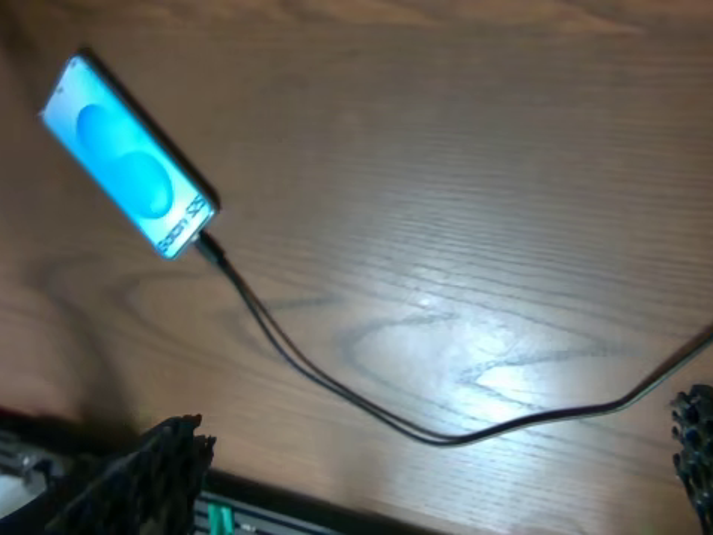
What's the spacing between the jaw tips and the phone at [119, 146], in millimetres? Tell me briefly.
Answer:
The Euclidean distance from the gripper fingertips to the phone at [119, 146] is 350 mm.
